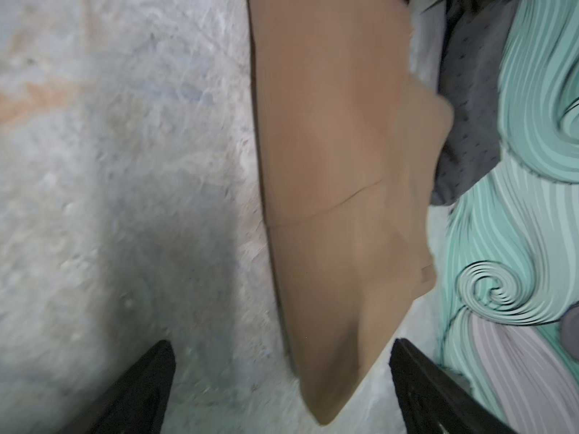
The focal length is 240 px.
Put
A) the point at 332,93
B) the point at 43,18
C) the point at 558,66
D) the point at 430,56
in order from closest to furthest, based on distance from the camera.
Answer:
the point at 43,18 → the point at 332,93 → the point at 430,56 → the point at 558,66

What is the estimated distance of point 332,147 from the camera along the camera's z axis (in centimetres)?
11.6

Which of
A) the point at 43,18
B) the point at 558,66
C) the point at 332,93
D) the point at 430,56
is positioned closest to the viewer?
the point at 43,18

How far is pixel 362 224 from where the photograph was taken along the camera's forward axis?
0.13 metres

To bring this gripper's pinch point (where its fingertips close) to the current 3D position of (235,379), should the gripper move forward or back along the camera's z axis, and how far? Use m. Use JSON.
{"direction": "forward", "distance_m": 0.027}

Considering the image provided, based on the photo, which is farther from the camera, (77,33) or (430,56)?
(430,56)

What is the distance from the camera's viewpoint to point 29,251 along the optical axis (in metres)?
0.06

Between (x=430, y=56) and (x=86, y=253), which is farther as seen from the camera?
(x=430, y=56)

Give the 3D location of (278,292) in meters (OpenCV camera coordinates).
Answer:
(-0.006, 0.038, 0.132)

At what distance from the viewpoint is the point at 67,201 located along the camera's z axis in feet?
0.22

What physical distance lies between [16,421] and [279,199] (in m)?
0.11

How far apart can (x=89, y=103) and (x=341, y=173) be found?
0.328 ft

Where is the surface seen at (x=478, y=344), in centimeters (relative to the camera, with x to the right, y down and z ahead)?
(40.1, 25.5, 55.1)

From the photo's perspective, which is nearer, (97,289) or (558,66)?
(97,289)

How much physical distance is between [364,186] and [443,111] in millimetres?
260

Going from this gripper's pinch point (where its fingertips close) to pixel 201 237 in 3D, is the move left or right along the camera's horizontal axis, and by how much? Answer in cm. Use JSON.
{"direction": "left", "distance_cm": 3.2}

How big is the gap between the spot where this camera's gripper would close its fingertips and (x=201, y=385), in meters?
0.04

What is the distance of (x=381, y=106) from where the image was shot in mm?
144

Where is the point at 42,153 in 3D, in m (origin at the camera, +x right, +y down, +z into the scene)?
(-0.068, -0.016, 0.062)

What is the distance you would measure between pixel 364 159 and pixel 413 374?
92 millimetres

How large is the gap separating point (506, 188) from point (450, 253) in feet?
0.51

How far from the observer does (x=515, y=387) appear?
0.52 metres

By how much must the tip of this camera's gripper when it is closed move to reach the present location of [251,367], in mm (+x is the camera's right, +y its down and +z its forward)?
(-15, 26, 35)

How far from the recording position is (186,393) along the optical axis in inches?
4.02

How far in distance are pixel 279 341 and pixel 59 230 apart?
12.0cm

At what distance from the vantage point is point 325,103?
0.369ft

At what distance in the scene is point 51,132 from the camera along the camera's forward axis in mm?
63
